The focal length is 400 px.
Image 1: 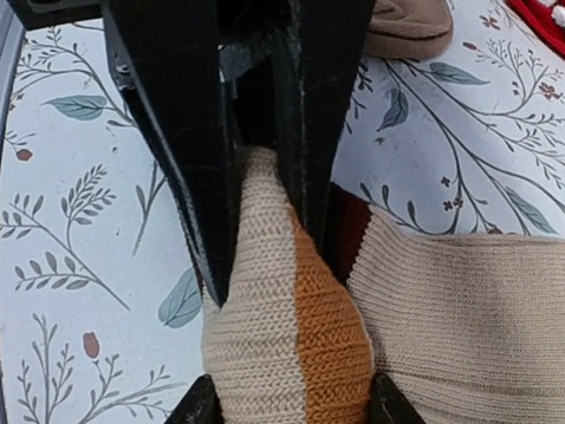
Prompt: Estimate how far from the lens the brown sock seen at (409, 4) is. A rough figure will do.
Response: 18 centimeters

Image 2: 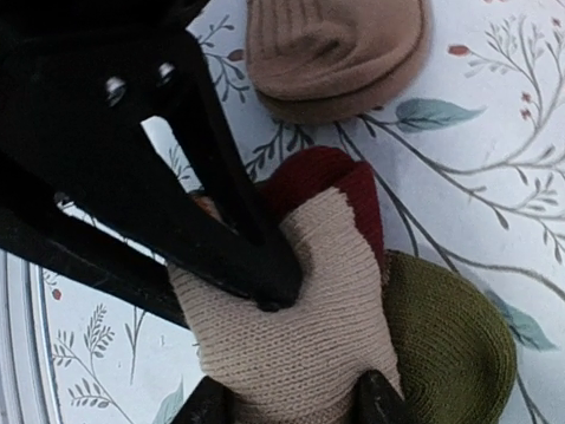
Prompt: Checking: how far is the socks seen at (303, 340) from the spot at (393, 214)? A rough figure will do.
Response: 6 centimeters

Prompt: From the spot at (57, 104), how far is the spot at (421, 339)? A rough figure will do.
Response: 10 centimeters

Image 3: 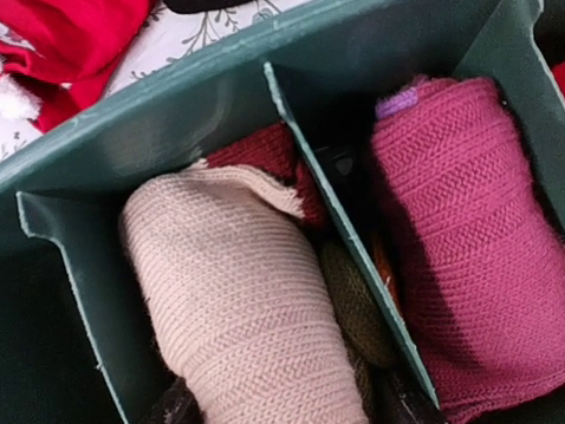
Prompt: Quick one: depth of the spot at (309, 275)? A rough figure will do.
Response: 9 centimeters

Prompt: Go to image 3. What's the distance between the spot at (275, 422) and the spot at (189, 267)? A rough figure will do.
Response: 4 centimeters

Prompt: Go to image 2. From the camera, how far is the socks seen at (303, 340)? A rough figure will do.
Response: 9 centimeters

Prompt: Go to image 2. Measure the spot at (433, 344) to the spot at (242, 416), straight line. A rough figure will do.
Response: 5 centimeters

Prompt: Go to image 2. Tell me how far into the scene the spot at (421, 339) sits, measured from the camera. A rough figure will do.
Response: 10 centimeters

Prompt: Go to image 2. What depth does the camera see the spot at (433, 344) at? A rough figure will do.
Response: 10 centimeters

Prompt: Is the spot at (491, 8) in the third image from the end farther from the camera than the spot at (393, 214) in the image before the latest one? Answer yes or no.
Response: yes

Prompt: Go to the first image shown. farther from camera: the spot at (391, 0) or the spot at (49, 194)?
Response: the spot at (391, 0)

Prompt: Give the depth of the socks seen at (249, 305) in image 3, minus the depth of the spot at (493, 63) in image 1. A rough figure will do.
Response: -10 centimeters

